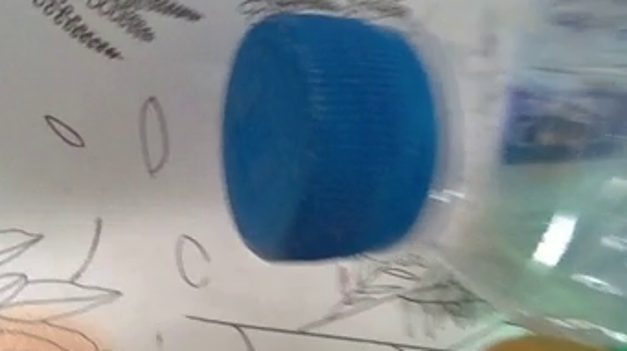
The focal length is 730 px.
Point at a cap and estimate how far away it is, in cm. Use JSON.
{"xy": [331, 140], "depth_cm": 8.3}
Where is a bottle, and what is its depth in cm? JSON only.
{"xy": [572, 133], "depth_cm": 9.2}
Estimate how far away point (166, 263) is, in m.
0.125
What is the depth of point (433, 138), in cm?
8.5
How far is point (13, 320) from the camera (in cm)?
11.7
